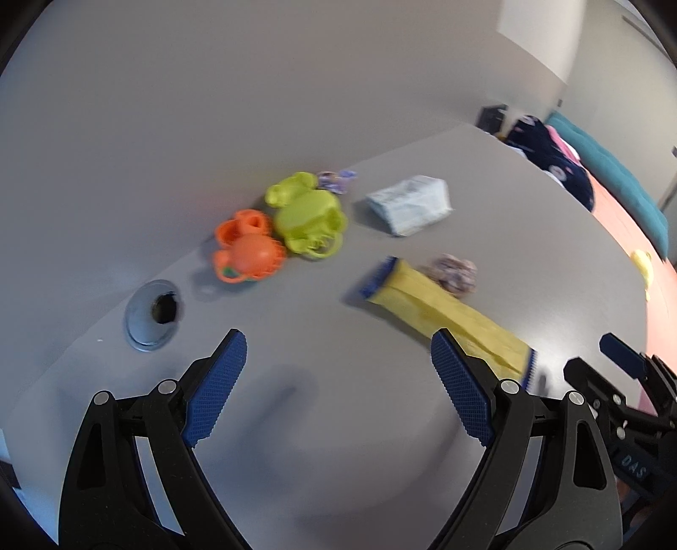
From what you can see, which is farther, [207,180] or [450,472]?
[207,180]

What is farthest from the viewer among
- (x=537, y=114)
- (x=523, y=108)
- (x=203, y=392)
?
(x=537, y=114)

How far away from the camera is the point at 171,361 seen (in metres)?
0.158

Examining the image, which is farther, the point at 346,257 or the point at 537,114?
the point at 537,114

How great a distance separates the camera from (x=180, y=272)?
0.200 metres

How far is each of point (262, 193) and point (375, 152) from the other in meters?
0.157

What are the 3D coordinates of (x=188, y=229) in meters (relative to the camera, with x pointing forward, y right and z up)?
(0.198, -0.130, 0.036)

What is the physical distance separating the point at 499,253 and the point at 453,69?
0.907 ft

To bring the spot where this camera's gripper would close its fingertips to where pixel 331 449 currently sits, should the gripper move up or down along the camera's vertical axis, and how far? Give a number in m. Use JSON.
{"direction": "down", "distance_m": 0.076}

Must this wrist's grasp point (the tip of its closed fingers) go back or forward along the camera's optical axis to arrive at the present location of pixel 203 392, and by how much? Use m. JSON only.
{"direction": "back", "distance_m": 0.060}

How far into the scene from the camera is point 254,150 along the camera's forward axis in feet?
0.633

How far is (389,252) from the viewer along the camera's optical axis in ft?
0.722

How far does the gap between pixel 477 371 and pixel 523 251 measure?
225mm

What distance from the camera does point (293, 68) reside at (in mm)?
155

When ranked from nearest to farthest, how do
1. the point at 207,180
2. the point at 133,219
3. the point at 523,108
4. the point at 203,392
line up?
the point at 203,392 < the point at 133,219 < the point at 207,180 < the point at 523,108

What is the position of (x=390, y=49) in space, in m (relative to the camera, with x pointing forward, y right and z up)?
(0.189, 0.051, 0.224)

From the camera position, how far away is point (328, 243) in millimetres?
220

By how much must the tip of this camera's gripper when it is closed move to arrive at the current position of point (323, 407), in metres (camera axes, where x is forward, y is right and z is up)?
(0.020, -0.010, -0.052)

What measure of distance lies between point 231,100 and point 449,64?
30.1 cm

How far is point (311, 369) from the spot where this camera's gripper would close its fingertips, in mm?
48

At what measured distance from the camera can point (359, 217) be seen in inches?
9.51

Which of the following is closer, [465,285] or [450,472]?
[450,472]

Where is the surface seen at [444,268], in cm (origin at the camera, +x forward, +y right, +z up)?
(20.3, 8.7, 0.3)

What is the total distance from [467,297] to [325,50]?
0.238m

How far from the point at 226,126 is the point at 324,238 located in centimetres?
12.2

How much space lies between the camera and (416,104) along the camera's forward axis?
282mm
